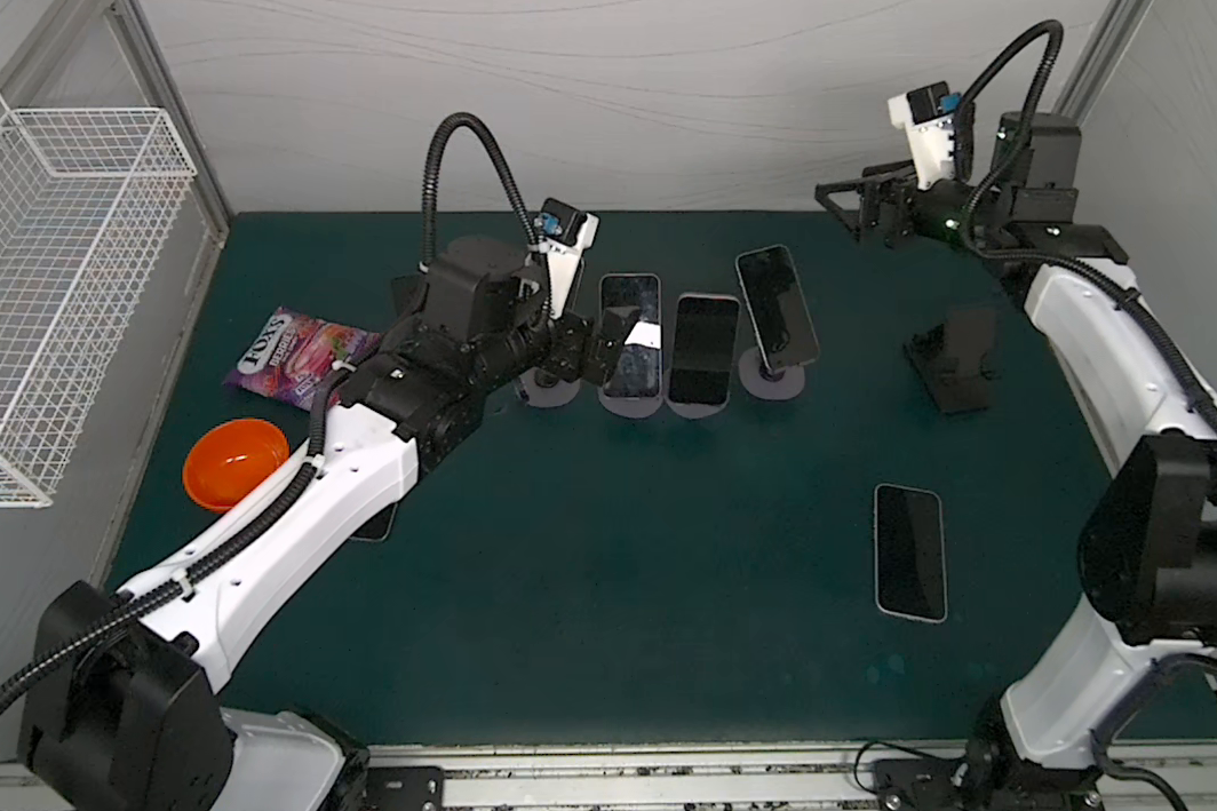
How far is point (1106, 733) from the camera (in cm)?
60.8
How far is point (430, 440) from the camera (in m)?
0.558
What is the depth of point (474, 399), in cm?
61.5
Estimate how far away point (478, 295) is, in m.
0.578
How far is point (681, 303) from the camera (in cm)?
93.1
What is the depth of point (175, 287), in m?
1.166
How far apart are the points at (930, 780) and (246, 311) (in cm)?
94.3
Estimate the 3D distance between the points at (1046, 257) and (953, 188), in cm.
16.2
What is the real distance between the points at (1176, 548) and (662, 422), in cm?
59.7
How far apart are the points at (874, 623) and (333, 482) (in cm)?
63.2
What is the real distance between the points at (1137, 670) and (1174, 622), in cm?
6.3
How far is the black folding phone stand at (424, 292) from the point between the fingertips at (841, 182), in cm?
48.3
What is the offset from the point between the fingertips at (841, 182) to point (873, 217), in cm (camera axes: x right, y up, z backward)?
0.4, -4.5, 8.5
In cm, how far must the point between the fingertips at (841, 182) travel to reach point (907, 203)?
10.5
